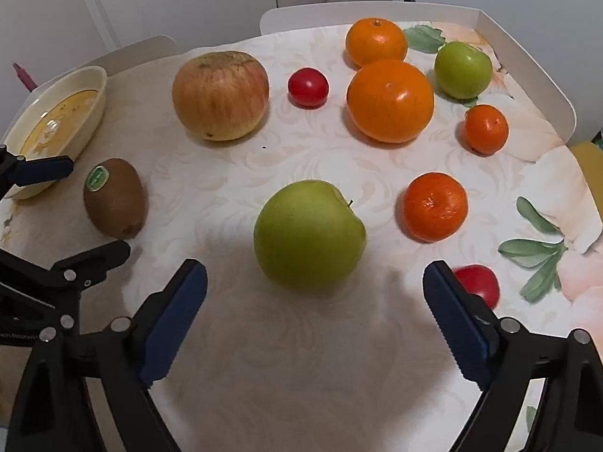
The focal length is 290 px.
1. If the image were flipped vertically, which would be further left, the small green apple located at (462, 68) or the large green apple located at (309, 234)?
The large green apple
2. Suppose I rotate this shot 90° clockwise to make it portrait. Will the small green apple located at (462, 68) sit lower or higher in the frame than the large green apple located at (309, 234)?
Lower
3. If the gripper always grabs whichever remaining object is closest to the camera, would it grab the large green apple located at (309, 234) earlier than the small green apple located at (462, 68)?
Yes
